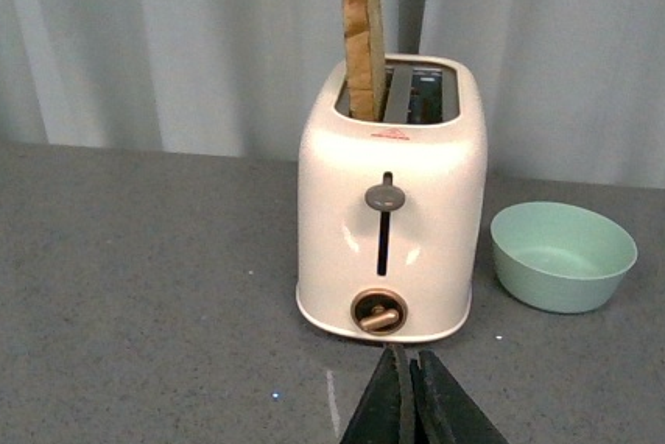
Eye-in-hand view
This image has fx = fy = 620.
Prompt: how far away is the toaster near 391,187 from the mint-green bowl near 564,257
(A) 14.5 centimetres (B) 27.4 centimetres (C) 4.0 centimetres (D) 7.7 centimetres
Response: (B)

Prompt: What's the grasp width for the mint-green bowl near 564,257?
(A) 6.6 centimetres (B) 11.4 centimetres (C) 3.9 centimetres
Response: (B)

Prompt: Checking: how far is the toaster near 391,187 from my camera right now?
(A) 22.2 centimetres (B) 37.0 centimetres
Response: (B)

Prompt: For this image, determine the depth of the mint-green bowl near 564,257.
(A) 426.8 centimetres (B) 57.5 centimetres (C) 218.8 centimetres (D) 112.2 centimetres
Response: (B)

